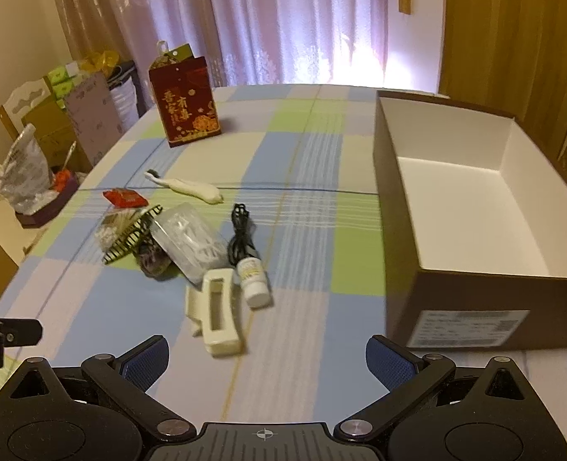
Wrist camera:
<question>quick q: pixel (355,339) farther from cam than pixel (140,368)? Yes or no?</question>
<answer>yes</answer>
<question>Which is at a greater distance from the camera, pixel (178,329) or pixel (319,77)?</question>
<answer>pixel (319,77)</answer>
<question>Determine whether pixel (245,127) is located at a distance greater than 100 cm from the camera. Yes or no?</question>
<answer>no</answer>
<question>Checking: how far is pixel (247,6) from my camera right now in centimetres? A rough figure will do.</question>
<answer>128 cm</answer>
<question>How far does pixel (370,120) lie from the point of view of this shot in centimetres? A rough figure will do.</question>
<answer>60 cm</answer>
